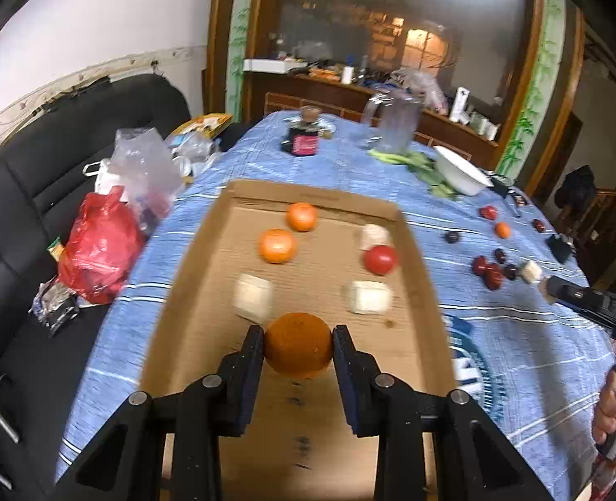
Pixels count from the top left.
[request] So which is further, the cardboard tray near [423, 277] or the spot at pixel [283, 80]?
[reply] the spot at pixel [283, 80]
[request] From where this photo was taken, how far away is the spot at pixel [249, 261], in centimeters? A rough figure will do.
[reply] 23 centimeters
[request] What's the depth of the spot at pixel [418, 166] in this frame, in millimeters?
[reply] 469 millimeters
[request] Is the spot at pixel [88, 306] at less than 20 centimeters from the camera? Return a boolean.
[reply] false
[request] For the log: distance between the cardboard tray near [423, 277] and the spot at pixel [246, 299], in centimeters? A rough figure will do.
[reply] 16 centimeters
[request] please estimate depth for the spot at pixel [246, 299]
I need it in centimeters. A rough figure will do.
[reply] 18 centimeters
